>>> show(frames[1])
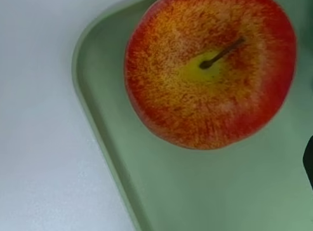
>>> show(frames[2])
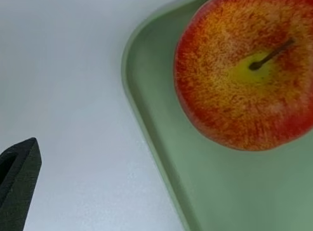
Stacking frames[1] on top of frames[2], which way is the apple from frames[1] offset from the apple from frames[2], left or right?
Left.
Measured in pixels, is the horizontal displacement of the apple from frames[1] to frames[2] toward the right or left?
Right.
